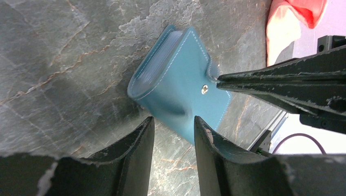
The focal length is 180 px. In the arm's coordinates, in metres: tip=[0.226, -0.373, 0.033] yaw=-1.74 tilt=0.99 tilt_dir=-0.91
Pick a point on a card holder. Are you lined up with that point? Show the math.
Card holder: at (180, 92)
Where the gripper would land if lowered straight down: (173, 120)
Offset right in the picture ≈ 0.002 m
Offset up in the picture ≈ 0.025 m
Picture right, in the arm's axes = (cos(yaw), sin(yaw)) = (cos(-1.74), sin(-1.74)) = (-0.168, -0.986)
Picture up, in the arm's axes = (-sin(yaw), cos(yaw)) = (0.986, -0.168)
Move = offset right × picture right + offset up × picture up = 0.002 × (-0.168, -0.986) + 0.025 × (0.986, -0.168) = (0.024, -0.006) m
Target = tip + move = (0.226, -0.373) + (0.024, -0.006) = (0.250, -0.379) m
Length of the move = √(0.024² + (-0.006)²) = 0.025 m
Lined up (within 0.02 m)? 0.025 ≥ 0.02, so no
